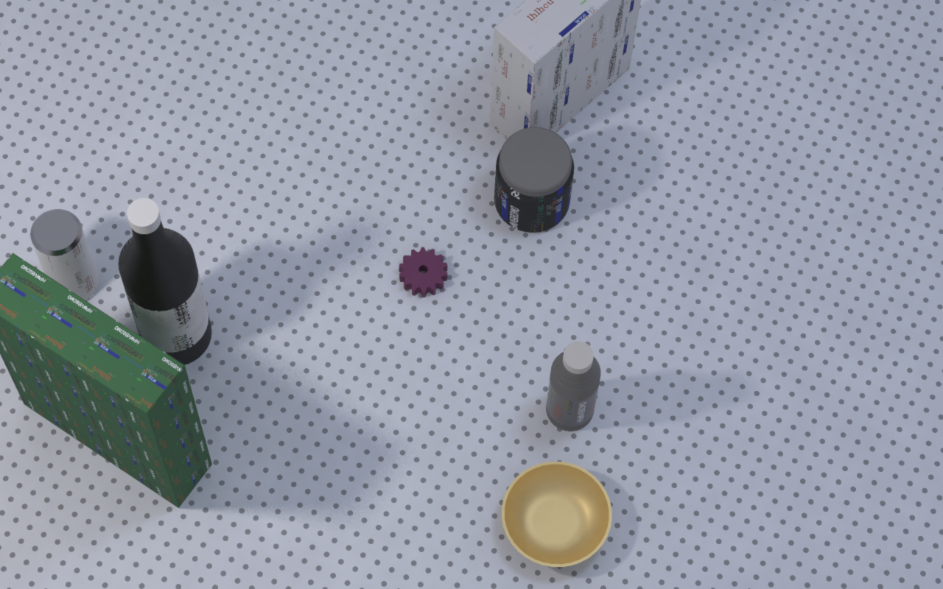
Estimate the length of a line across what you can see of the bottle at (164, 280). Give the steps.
Actual size ≈ 7.4 cm
Endpoints: (125, 292), (197, 271)
Size in the image = √((197 − 125)² + (292 − 271)²) = 75 px
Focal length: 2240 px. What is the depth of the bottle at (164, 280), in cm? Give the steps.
Depth = focal length × actual size ÷ size in the image = 2240 × 7.4 ÷ 75 = 221.0 cm
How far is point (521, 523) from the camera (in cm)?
231.5
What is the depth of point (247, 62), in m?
2.532
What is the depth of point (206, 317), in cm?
234.8
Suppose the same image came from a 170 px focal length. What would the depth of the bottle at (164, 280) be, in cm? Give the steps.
Depth = focal length × actual size ÷ size in the image = 170 × 7.4 ÷ 75 = 16.8 cm
